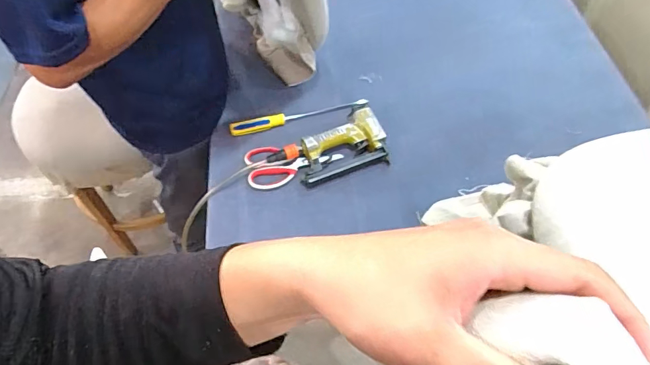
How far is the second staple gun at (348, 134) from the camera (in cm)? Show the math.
Edge pixels: (304, 156), (385, 131)
Actual size across the view ~ 17.0 cm
Size in pixels = sqrt((385 - 304)**2 + (156 - 131)**2) = 85 px
Focal length ~ 430 px
Depth = focal length * actual size / size in pixels = 430 * 17.0 / 85 = 86.0 cm
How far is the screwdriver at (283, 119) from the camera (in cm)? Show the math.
Edge pixels: (229, 130), (368, 101)
Actual size across the view ~ 30.2 cm
Size in pixels = sqrt((368 - 229)**2 + (130 - 101)**2) = 142 px
Depth = focal length * actual size / size in pixels = 430 * 30.2 / 142 = 91.5 cm
